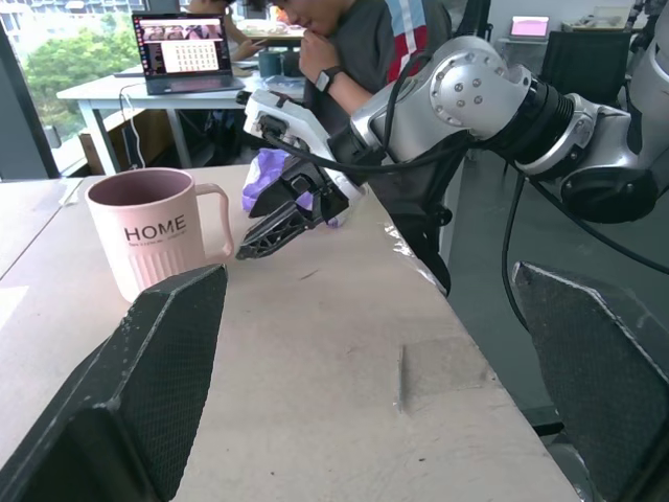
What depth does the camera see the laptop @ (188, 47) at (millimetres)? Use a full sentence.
The laptop @ (188, 47) lies at roughly 1116 millimetres from the camera.

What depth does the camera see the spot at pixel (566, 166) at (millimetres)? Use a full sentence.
The spot at pixel (566, 166) lies at roughly 317 millimetres from the camera.

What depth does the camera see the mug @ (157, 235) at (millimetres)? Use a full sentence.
The mug @ (157, 235) lies at roughly 318 millimetres from the camera.

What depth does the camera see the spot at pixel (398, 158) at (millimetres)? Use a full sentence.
The spot at pixel (398, 158) lies at roughly 322 millimetres from the camera.

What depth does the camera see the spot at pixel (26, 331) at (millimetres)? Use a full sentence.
The spot at pixel (26, 331) lies at roughly 317 millimetres from the camera.

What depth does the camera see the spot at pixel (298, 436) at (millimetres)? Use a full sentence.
The spot at pixel (298, 436) lies at roughly 240 millimetres from the camera.

